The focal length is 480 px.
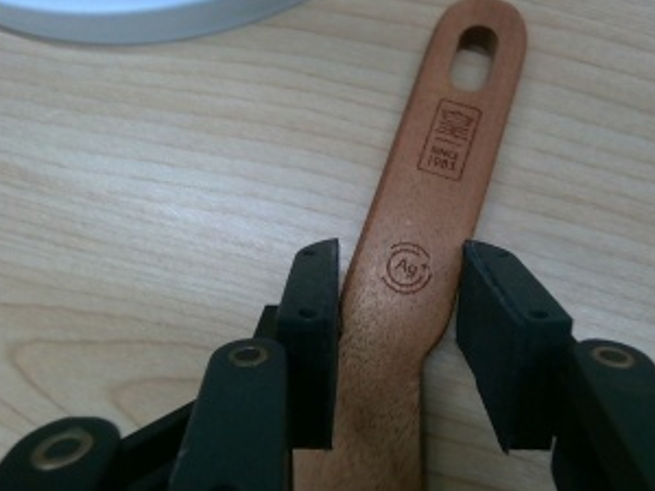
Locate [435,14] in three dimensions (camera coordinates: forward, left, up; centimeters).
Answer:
(13.1, -3.0, 6.5)

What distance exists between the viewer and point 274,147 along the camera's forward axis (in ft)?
0.41

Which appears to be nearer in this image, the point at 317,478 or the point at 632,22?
the point at 317,478

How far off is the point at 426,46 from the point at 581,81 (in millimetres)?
42

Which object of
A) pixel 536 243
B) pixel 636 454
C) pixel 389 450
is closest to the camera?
pixel 636 454

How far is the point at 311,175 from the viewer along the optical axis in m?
0.12

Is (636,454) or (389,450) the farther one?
(389,450)

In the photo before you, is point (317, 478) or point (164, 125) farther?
point (164, 125)

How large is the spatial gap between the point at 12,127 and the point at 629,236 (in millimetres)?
165

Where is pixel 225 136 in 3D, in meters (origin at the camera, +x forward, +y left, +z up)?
(0.128, 0.027, 0.029)

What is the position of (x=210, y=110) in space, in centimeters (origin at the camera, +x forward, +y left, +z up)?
(13.0, 3.1, 3.7)

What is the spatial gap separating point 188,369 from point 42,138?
0.249 feet

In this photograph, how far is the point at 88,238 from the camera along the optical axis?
12.5 cm

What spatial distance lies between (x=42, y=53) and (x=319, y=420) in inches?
5.18

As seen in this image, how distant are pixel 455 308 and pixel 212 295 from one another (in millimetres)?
59

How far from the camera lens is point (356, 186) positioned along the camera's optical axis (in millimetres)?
121

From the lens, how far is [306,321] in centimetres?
7.0

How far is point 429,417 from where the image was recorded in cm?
10.6

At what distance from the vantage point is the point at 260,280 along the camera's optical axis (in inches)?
4.63

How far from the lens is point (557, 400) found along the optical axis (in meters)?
0.07

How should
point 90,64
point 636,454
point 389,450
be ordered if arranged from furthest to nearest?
point 90,64 → point 389,450 → point 636,454

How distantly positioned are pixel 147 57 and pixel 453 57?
0.08 meters

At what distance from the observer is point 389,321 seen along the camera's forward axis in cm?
8.9
